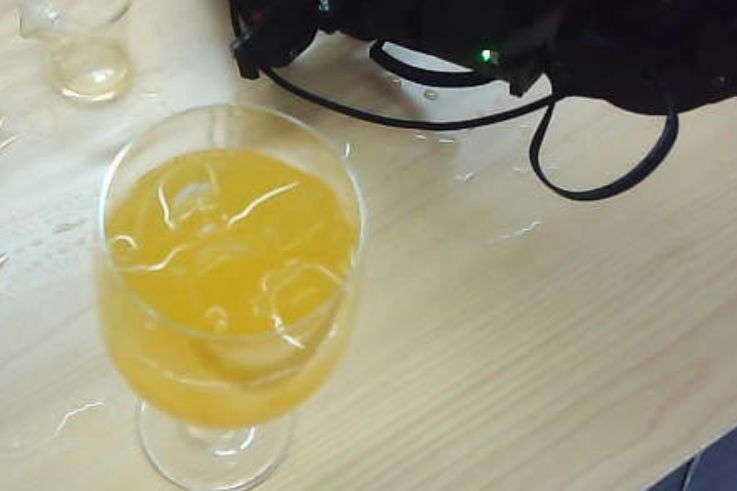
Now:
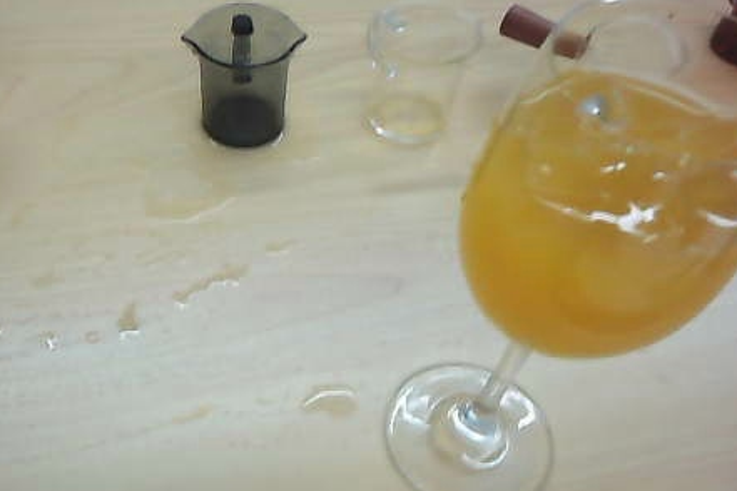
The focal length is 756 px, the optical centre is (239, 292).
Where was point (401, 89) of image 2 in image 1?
[79, 33]
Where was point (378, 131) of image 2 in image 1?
[65, 92]
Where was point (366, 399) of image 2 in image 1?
[116, 410]
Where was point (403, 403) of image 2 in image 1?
hidden
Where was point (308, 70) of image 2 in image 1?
out of view
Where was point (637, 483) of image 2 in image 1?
[367, 410]
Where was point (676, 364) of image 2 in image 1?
[386, 279]
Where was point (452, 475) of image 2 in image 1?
[208, 460]
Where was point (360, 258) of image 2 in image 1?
[78, 254]
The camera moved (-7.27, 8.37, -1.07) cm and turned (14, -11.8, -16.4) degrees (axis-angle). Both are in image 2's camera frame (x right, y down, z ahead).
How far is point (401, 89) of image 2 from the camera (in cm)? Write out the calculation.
Match in image 1: (79, 33)
Lens distortion: small
With the camera's turn undone = (79, 33) rotated by (-14, 11.8, 16.4) degrees = (289, 217)
Disparity in y = 217 - 89 = 128 px
Pixels from centre = 217 - 292 = -75 px
Depth = (focal length * move down - pixels from centre * move ahead) / disparity = (756 * 8.37 - (-75) * (-1.07)) / 128 = (6327.72 - 80.25) / 128 = 6247.47 / 128 = 48.8 cm
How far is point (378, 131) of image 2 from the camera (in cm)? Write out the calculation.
Match in image 1: (65, 92)
Lens distortion: small
With the camera's turn undone = (65, 92) rotated by (-14, 11.8, 16.4) degrees = (260, 265)
Disparity in y = 265 - 131 = 134 px
Pixels from centre = 265 - 292 = -27 px
Depth = (focal length * move down - pixels from centre * move ahead) / disparity = (756 * 8.37 - (-27) * (-1.07)) / 134 = (6327.72 - 28.89) / 134 = 6298.83 / 134 = 47.0 cm
